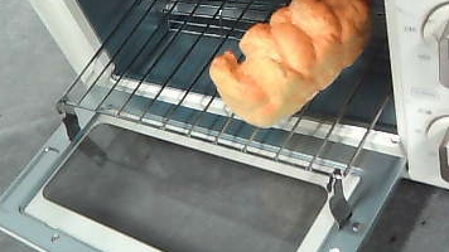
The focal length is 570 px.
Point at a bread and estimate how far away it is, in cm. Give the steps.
Pixel: (298, 51)
Edge pixels: (271, 18), (326, 86)
Size in pixels = √((326 − 271)² + (86 − 18)²) = 87 px
Actual size ≈ 5.4 cm
Distance = focal length × actual size ÷ size in pixels = 570 × 5.4 ÷ 87 = 35.4 cm
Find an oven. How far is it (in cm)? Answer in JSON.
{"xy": [227, 226], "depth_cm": 43.6}
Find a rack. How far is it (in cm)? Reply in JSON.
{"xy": [146, 76], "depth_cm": 47.2}
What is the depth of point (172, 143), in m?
0.510
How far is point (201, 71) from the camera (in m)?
0.455
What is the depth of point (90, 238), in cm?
43.6
